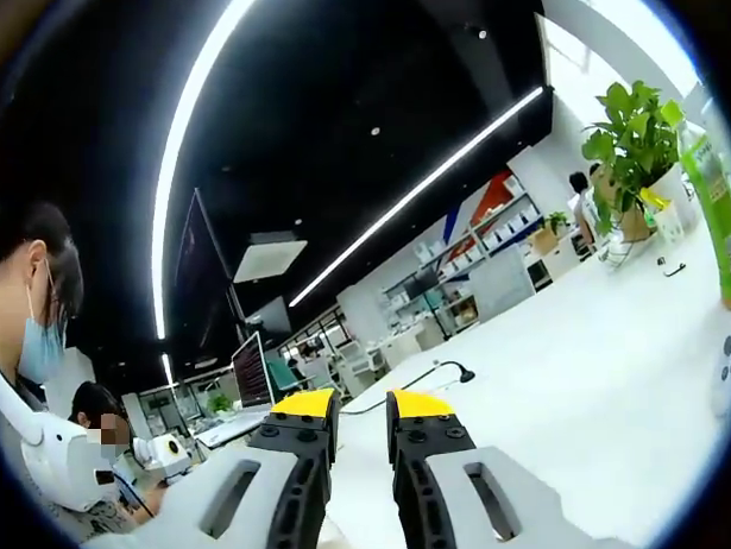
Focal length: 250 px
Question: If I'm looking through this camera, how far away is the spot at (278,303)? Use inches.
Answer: Estimated at 83.7 in.

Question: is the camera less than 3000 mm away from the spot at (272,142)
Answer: Yes

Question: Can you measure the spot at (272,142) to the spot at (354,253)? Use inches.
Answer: I'd say 130.3 in.

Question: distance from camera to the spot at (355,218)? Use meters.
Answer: The depth is 4.064 m.

